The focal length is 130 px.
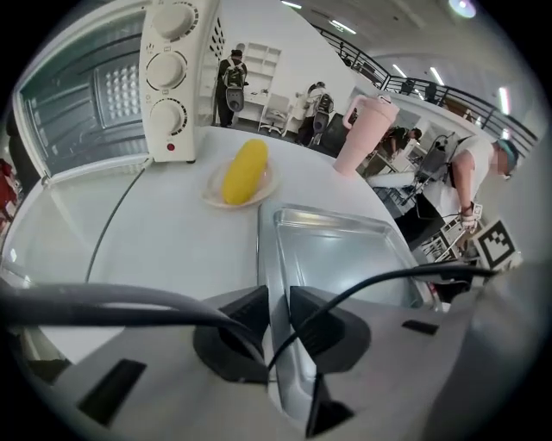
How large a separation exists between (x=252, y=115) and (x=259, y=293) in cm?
380.0

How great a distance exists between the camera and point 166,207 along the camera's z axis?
0.135 metres

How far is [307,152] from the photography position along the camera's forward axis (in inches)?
15.39

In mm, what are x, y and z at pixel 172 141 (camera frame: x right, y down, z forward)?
(-149, -115, 137)

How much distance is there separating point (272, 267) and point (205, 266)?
0.222 feet

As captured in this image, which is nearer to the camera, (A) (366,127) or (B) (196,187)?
(B) (196,187)

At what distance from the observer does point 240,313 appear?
6.2 centimetres

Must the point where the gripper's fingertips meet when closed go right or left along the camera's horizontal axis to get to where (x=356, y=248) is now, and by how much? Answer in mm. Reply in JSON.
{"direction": "right", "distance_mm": 115}

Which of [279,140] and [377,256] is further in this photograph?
[279,140]

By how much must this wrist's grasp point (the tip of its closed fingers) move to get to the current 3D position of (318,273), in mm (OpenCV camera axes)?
(41, 9, 37)

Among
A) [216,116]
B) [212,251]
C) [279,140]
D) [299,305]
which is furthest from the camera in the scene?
[216,116]

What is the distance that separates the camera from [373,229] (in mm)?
220

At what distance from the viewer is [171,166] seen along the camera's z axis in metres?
0.176

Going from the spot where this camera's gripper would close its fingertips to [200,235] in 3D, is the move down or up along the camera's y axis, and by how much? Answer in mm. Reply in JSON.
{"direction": "up", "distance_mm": 38}

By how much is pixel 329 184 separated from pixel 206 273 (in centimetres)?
30.4

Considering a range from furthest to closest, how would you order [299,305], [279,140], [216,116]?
[216,116] → [279,140] → [299,305]

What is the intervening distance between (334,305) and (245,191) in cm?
14.1

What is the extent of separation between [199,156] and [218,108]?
9.761 feet

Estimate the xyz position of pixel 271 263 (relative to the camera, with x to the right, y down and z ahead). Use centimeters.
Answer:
(-0.7, 4.2, 12.7)

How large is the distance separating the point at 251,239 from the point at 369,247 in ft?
0.642

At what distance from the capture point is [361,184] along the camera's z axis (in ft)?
1.258

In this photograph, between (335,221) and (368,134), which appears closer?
(335,221)

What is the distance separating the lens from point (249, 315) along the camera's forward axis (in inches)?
2.80

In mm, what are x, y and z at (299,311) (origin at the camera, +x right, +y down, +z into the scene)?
(16, 68, 86)

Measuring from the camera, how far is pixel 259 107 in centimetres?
248.6

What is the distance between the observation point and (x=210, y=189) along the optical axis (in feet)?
0.547

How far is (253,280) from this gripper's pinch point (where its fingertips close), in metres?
0.037
